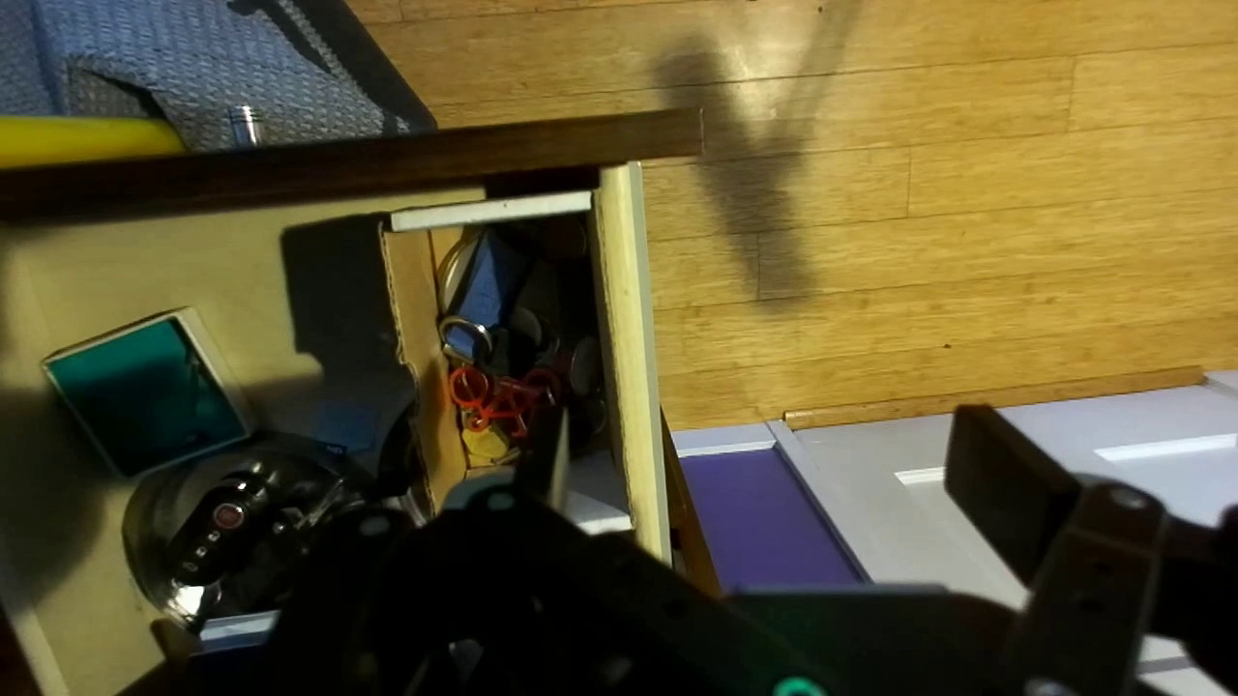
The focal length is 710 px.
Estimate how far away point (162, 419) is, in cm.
36.3
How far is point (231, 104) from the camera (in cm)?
104.6
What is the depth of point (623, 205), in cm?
28.8
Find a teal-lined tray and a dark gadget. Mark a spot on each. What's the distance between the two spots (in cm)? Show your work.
Teal-lined tray: pixel (149, 397), depth ≈ 36.0 cm
Dark gadget: pixel (214, 535), depth ≈ 37.5 cm
Offset across the image ≈ 7.7 cm
Depth offset = 37.5 - 36.0 = 1.5 cm
Distance = √(offset across the image² + depth offset²) = √(7.7² + 1.5²) = 7.8 cm
